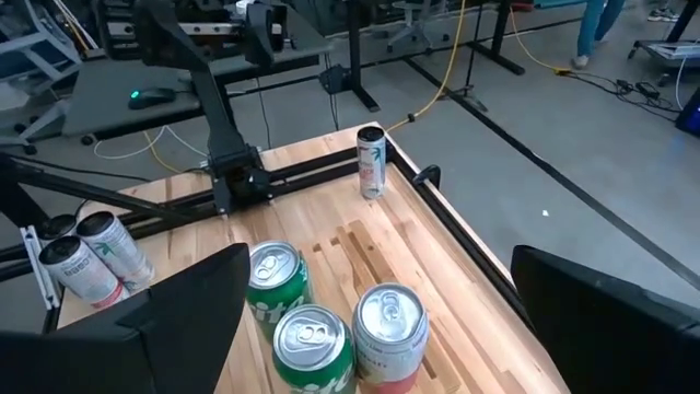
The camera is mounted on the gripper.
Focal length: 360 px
**For alignment with the green soda can at (278, 291), would you move the gripper left or right?**
left

**If the end effector travels 5 inches straight along where it's pointed, does it stop short of the green soda can at (278, 291)? Reply YES or NO.**
YES

**Calculate the tool-frame translation, excluding approach, that aligns the gripper with the canned beverage at (312, 344). [inches]**
1.8 inches to the left, 5.7 inches down

**How far forward is the canned beverage at (312, 344), measured from the fingertips along where the gripper points? [inches]**
about 4.7 inches

**In the end effector's frame, what's the up/down move from the current aim to the green soda can at (278, 291)? [inches]**
5.2 inches down

